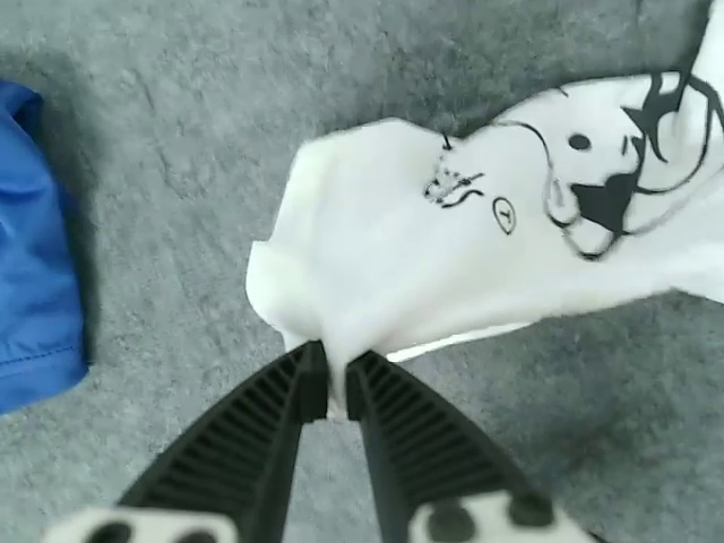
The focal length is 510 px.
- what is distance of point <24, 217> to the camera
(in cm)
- around 23.6 cm
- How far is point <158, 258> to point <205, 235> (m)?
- around 0.029 m
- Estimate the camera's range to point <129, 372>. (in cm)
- around 28.2 cm
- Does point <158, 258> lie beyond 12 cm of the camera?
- yes
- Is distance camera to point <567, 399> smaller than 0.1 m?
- no
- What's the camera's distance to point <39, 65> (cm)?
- around 27.8 cm
